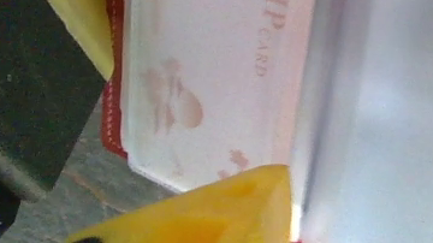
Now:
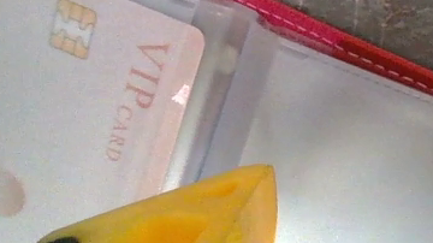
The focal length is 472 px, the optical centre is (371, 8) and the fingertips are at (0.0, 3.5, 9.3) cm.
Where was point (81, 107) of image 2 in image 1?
[233, 33]
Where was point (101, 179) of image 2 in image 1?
[253, 94]
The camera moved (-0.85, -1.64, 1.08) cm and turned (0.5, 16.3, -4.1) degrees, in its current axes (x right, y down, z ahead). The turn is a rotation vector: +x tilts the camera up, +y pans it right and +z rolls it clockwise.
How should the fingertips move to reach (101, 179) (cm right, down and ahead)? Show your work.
In image 1: (253, 94)
Lens distortion: small
With the camera's turn undone = (253, 94) rotated by (-0.5, -16.3, 4.1) degrees = (87, 94)
Shift in y = 94 − 179 = -85 px
Pixels from centre = 94 − 8 = 86 px
Depth = (focal length × move down − pixels from centre × move ahead) ÷ shift = (472 × (-1.64) − 86 × 1.08) ÷ (-85) = (-774.08 − 92.88) ÷ (-85) = -866.96 ÷ (-85) = 10.2 cm
Right of the camera = (x − centre x) × depth ÷ focal length = (101 − 371) × 10.2 ÷ 472 = -5.8 cm
Down from the camera = (y − centre y) × depth ÷ focal length = (179 − 8) × 10.2 ÷ 472 = 3.7 cm
Offset = (right, down, depth) − fingertips = (-5.8, 3.7, 10.2) − (0.0, 3.5, 9.3) = (-5.8, 0.2, 0.9) cm
Would the fingertips close on that exact spot? no
